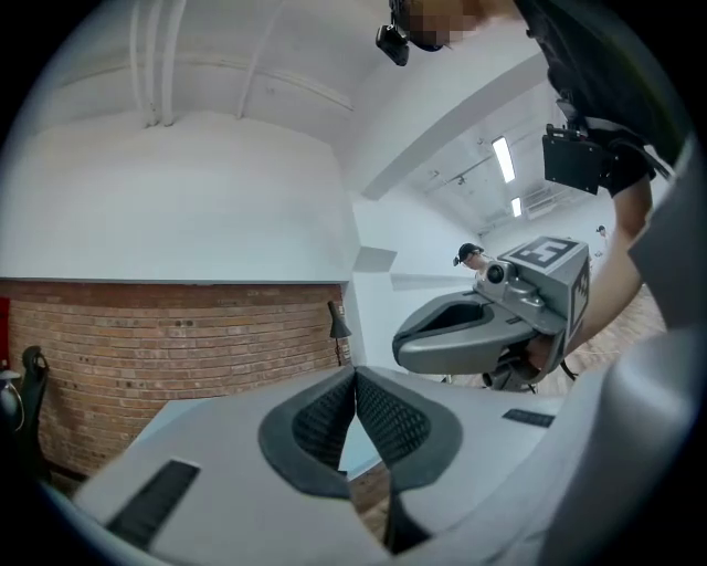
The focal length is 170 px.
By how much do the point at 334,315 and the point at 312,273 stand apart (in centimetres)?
31.8

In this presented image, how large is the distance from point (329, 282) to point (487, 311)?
44.12 inches

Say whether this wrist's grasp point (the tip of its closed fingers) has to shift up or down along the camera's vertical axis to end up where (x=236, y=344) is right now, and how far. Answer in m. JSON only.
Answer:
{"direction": "down", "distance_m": 0.321}

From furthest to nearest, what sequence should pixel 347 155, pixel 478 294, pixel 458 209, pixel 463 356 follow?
pixel 458 209
pixel 347 155
pixel 478 294
pixel 463 356

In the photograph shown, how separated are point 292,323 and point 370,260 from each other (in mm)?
731

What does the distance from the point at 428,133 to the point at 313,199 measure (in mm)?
968

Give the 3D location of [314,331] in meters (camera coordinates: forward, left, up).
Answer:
(1.147, 0.273, -0.355)

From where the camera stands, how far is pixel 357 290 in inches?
48.16

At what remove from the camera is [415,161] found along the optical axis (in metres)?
1.033

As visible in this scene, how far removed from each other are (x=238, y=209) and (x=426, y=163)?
253.9 cm

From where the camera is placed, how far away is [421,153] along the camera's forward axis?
0.953 m

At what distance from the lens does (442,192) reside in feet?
9.091

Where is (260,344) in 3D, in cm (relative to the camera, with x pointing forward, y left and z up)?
(91.9, 57.0, -38.9)

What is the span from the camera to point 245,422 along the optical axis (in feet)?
0.150

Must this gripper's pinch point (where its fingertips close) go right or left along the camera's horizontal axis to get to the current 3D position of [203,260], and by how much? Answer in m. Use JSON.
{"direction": "left", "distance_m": 0.820}

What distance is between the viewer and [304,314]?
3.725ft

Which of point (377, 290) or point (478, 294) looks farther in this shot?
point (377, 290)

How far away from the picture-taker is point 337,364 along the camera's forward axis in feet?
3.848

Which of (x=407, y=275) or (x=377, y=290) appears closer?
(x=377, y=290)

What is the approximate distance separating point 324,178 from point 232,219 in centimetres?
92.4

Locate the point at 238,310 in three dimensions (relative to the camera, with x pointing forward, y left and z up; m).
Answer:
(0.894, 0.697, -0.175)

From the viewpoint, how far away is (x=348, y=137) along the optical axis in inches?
56.02

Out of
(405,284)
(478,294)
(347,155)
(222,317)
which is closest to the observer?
(478,294)

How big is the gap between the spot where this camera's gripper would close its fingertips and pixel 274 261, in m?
1.009

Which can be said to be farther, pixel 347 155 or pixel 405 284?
pixel 405 284

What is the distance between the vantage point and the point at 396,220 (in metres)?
1.919

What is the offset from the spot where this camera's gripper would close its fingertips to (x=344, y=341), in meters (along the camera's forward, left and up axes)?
(1.147, 0.074, -0.413)
